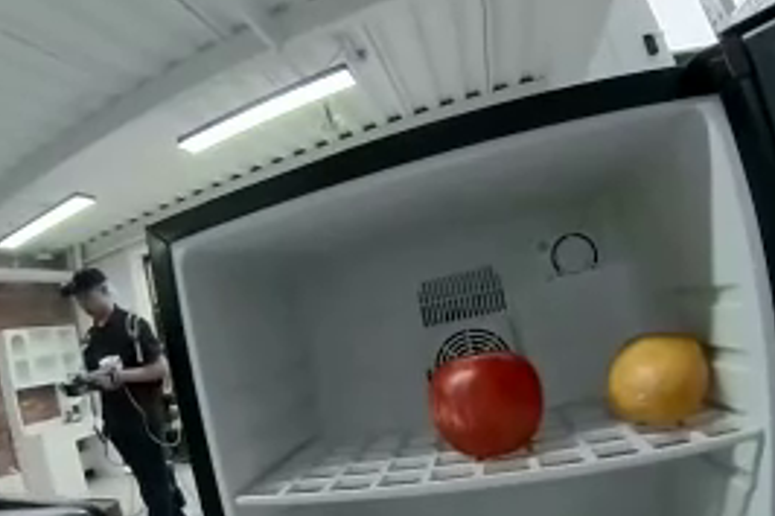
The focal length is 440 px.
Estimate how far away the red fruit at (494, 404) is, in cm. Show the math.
Physical span ≈ 7.6 cm
Edges: (431, 417), (542, 395)
Apparent span = √((542 − 431)² + (417 − 395)²) = 113 px
Distance = focal length × physical span / apparent span = 440 × 7.6 / 113 = 29.6 cm
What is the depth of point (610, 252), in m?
0.39
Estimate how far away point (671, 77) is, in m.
0.20
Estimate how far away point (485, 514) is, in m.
0.44
